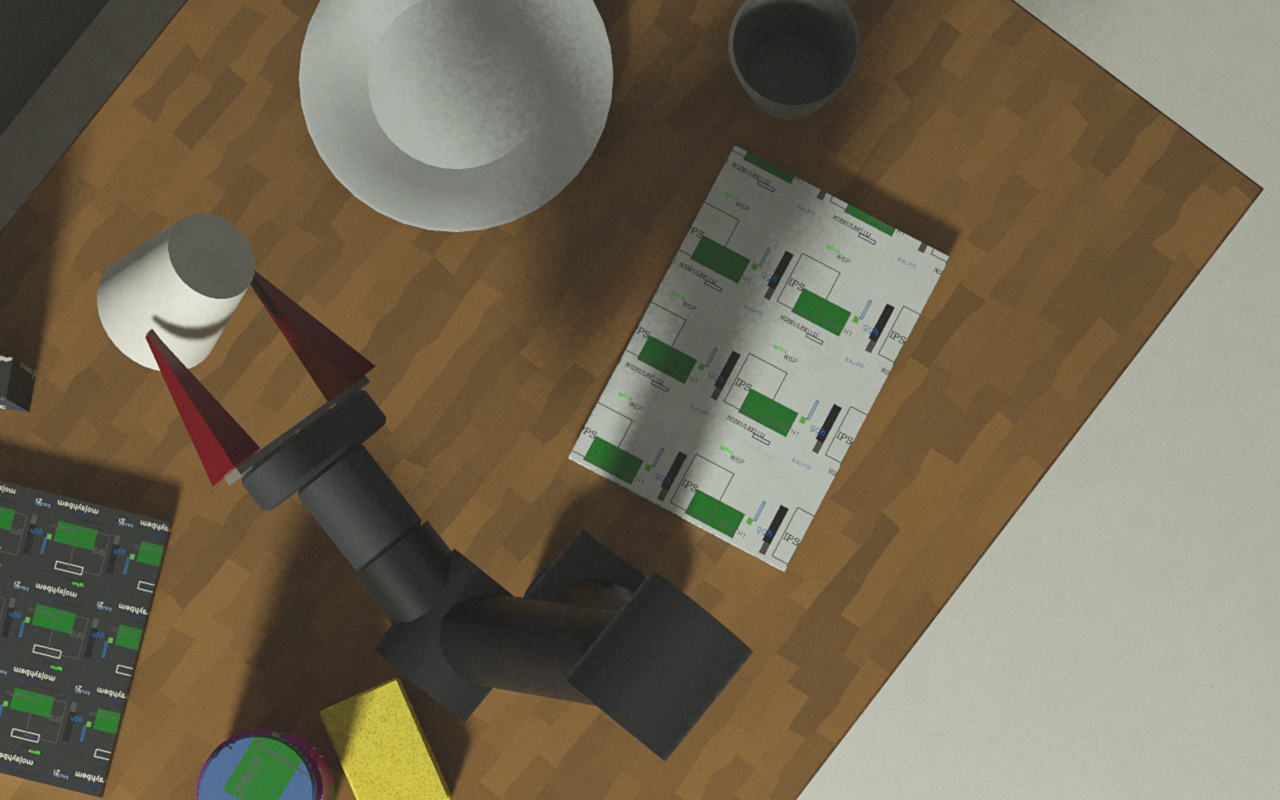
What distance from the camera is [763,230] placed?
246.7 centimetres

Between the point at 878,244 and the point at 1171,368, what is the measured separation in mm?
907

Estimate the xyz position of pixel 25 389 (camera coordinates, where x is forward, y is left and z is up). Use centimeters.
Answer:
(244.1, 41.6, 0.7)

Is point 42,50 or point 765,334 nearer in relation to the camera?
point 765,334

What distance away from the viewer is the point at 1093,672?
3.280m

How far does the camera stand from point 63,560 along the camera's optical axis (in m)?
2.441

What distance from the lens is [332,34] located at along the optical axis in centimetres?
248.0

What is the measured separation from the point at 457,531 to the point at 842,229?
33.5cm

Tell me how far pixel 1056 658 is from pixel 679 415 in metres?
0.927

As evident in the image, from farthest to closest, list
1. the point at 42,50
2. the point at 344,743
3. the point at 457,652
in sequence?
the point at 42,50 → the point at 344,743 → the point at 457,652

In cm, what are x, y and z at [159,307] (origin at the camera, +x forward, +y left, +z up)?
(226.0, 30.2, 5.8)

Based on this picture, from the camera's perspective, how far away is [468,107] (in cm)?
248.4

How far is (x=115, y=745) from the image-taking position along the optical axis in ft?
8.006

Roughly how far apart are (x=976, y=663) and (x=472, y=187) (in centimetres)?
99.0

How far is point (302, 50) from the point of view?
2.474m

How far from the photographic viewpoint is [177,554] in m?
2.457

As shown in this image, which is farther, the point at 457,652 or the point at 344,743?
the point at 344,743
